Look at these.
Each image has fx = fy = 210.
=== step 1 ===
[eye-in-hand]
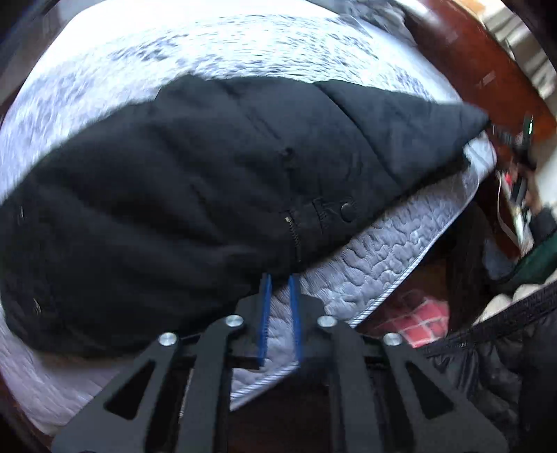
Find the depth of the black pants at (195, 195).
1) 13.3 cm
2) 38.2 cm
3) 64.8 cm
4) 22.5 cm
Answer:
1
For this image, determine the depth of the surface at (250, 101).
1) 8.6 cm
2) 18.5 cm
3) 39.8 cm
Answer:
2
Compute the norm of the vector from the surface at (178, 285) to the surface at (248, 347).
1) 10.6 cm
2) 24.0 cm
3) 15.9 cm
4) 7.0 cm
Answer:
4
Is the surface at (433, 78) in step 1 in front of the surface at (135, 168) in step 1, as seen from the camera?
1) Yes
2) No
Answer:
2
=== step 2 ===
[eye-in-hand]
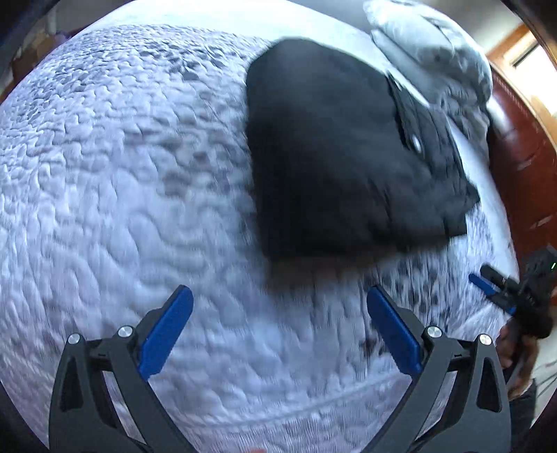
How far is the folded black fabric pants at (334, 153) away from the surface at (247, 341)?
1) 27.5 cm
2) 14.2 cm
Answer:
2
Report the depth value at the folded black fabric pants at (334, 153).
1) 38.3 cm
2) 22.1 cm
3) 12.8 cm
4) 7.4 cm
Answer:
3
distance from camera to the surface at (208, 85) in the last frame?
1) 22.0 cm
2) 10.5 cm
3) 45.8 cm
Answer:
1
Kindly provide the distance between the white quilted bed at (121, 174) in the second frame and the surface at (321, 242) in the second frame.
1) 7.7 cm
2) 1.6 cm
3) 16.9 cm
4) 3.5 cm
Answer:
3
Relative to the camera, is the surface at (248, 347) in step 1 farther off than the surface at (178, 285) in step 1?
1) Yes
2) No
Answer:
2
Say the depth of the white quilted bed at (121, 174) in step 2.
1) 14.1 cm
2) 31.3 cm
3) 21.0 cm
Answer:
1
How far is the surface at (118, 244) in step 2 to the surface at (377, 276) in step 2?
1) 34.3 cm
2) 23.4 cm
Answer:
2
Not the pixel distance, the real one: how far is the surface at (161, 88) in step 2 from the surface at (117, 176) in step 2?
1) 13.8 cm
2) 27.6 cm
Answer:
1
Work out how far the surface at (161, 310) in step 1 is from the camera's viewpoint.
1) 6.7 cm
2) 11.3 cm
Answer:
2
